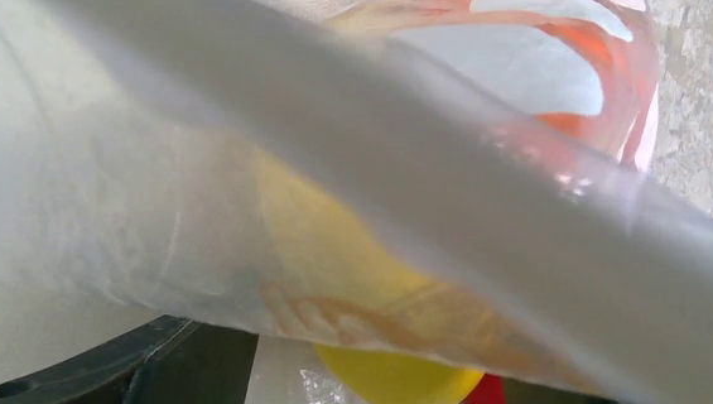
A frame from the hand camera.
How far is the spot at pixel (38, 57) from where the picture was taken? About 14.6 cm from the camera.
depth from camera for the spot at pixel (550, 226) The depth is 16.2 cm.
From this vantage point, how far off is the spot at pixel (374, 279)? The camera is 14.9 cm from the spot at pixel (374, 279).
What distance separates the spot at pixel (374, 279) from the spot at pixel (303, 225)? Roughly 2.6 cm in a straight line.
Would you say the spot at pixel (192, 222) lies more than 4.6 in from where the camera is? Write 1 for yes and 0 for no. 1
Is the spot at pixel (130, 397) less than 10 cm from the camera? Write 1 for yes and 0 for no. 1
